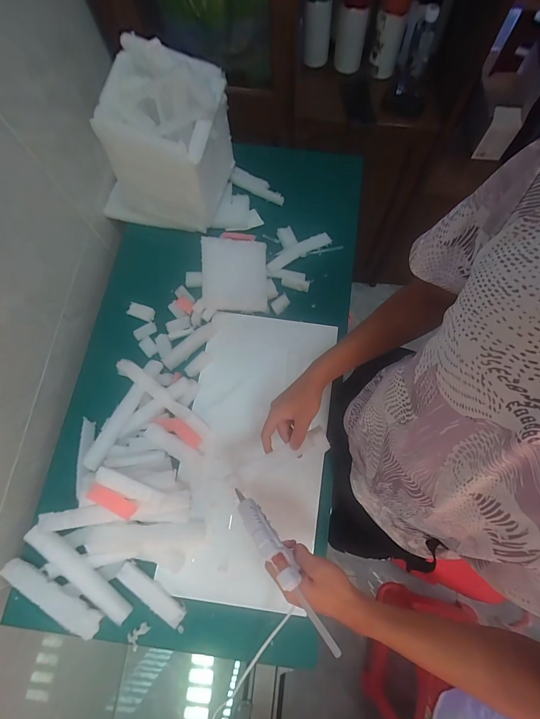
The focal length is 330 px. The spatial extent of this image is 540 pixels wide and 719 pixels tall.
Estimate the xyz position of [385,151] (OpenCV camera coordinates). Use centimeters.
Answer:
(34.7, -61.2, 98.4)

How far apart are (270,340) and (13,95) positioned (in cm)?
61.7

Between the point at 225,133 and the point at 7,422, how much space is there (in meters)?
0.749

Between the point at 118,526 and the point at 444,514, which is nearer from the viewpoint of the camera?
the point at 444,514

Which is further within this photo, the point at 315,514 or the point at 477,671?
the point at 315,514

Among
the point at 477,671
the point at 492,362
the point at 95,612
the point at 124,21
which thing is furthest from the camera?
the point at 124,21

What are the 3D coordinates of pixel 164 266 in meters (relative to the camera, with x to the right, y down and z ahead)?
(-0.242, -0.212, 0.801)

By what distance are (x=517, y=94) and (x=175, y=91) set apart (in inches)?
41.55

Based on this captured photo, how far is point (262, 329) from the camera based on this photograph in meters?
0.784

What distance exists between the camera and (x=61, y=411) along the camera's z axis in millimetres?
755

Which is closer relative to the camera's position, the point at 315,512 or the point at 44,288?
the point at 315,512

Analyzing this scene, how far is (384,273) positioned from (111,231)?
1157mm

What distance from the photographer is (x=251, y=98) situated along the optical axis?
3.094 ft

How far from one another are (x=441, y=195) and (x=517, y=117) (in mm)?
287

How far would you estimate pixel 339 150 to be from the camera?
96.9cm

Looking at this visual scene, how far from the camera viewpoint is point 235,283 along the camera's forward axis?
798 millimetres

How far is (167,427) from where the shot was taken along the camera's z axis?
0.703 m

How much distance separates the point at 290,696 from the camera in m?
1.148

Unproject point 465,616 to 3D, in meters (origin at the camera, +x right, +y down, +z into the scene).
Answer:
(0.709, 0.935, 1.072)

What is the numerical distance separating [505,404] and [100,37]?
1148 millimetres

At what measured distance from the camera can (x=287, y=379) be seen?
770mm

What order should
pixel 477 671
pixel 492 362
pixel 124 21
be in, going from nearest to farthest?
pixel 492 362
pixel 477 671
pixel 124 21

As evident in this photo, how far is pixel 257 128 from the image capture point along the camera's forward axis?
41.51 inches
